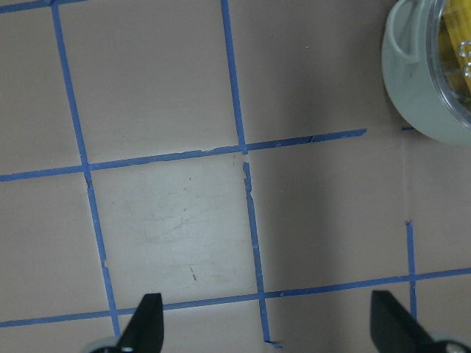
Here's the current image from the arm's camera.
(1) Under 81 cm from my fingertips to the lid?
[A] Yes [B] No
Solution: A
